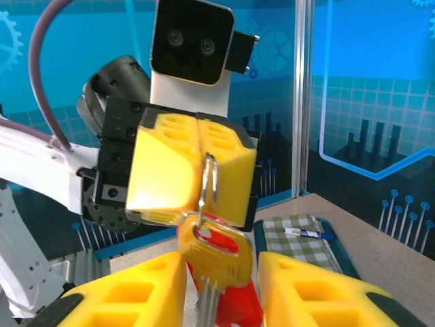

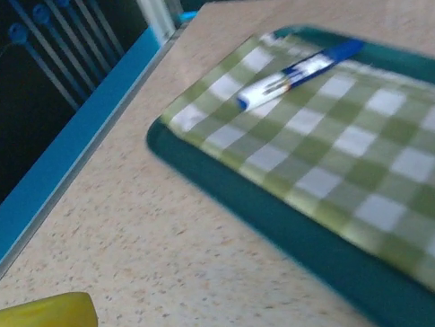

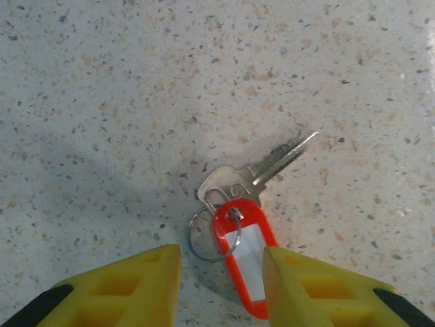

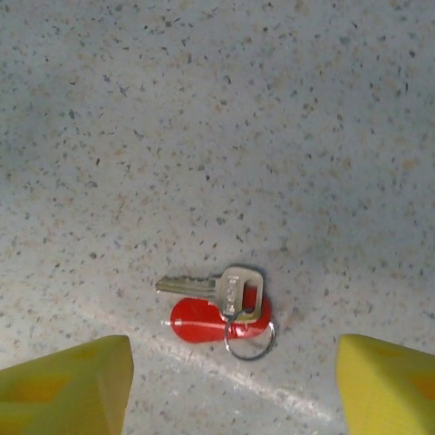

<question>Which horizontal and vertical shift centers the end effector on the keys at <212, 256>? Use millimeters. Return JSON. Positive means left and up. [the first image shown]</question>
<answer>{"left_mm": 3, "up_mm": 10}</answer>
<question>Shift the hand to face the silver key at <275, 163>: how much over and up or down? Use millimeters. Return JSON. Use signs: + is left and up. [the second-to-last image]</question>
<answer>{"left_mm": -21, "up_mm": 25}</answer>
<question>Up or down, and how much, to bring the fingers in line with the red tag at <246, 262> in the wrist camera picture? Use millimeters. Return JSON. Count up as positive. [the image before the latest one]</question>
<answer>{"up_mm": -12}</answer>
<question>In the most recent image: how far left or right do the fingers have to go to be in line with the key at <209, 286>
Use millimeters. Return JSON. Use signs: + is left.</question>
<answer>{"left_mm": 11}</answer>
